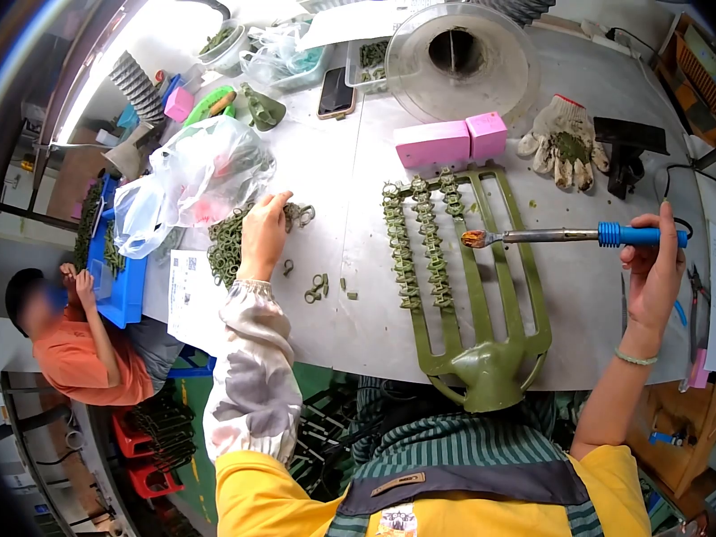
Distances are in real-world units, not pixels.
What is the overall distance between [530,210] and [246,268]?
1.387ft

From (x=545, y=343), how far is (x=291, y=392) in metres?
0.345

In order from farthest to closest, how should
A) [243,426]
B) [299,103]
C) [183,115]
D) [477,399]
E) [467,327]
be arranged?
[183,115] → [299,103] → [467,327] → [477,399] → [243,426]

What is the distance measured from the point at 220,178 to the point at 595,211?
678 millimetres

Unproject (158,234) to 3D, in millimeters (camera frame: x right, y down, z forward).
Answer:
(-452, -82, 501)

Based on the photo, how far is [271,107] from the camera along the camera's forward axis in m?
0.493

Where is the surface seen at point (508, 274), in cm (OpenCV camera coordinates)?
(19.6, 0.6, 32.1)

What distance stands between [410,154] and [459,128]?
8.6cm

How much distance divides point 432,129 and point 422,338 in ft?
0.951

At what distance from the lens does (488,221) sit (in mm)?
356

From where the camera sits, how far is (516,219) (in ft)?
1.107

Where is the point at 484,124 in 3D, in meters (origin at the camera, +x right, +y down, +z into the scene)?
(0.173, -0.206, 0.320)

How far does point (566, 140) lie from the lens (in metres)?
0.329

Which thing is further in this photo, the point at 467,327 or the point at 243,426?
the point at 467,327

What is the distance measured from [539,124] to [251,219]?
19.32 inches

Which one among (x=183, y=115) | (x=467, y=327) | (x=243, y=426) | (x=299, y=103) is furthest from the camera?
(x=183, y=115)

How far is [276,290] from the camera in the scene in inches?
18.55

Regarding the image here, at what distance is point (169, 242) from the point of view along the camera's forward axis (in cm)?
57.3

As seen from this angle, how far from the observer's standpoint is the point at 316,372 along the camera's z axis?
125.5 cm

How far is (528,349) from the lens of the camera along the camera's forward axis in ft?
0.938

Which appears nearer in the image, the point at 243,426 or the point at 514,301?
the point at 243,426

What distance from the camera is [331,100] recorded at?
0.616 metres
